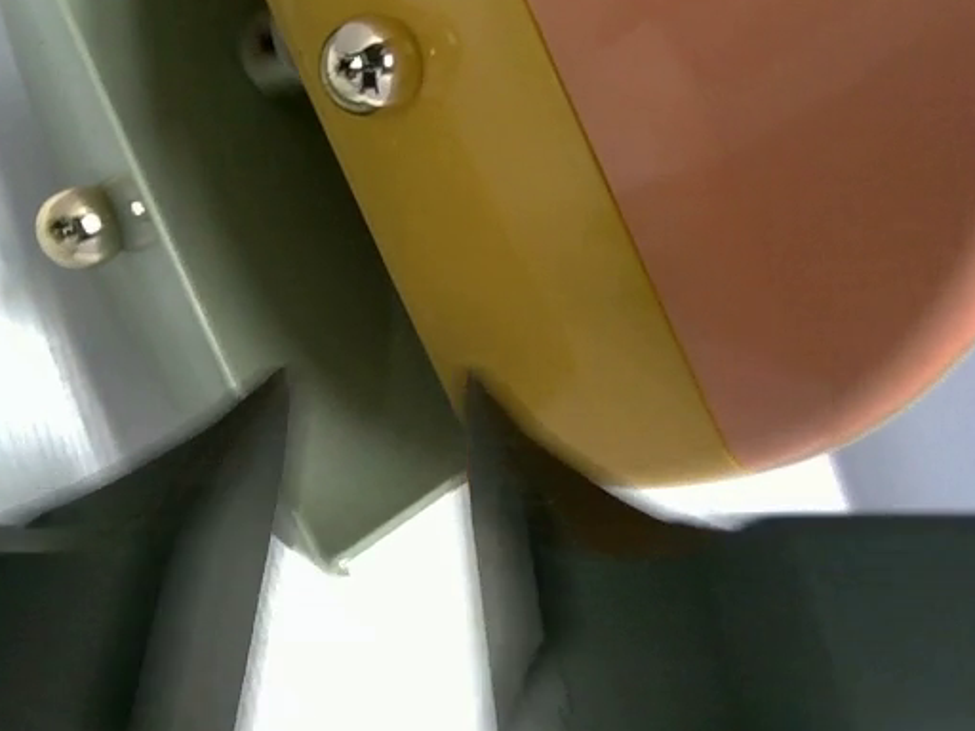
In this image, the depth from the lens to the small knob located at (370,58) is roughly 15.5 centimetres.
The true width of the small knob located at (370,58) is 2.2 centimetres.
